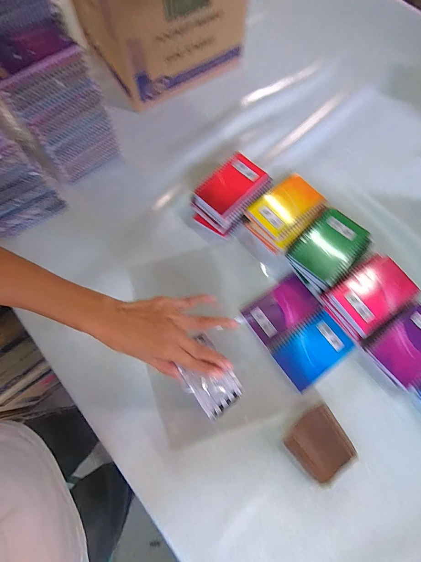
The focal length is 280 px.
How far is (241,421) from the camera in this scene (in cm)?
46.5

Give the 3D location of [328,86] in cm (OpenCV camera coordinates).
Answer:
(30.2, -49.6, 72.1)

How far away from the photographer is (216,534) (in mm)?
416

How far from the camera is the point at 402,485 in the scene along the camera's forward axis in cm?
43.1

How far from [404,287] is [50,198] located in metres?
0.664

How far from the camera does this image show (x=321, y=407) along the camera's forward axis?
1.504 ft

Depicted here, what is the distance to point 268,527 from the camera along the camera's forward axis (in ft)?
1.381

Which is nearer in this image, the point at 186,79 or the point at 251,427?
the point at 251,427

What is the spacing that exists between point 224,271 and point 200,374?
0.804ft

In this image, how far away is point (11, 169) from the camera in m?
0.458

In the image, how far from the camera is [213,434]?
0.459 meters

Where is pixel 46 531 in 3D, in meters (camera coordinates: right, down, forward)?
(-0.199, 0.305, 0.345)

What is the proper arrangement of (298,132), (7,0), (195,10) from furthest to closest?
(298,132) → (195,10) → (7,0)

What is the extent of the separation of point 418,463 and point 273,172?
0.573 metres

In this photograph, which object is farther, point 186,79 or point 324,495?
point 186,79

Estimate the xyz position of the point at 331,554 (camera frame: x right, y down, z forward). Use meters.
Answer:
(0.175, 0.396, 0.410)

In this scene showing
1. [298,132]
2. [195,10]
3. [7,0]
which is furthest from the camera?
[298,132]

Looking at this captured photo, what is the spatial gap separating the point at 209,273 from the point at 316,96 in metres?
0.541

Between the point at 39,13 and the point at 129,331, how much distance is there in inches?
21.22

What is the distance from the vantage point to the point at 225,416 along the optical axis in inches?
18.44

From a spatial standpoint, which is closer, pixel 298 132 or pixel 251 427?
pixel 251 427

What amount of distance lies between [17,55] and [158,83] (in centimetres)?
27.4

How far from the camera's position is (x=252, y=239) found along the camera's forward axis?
548 millimetres
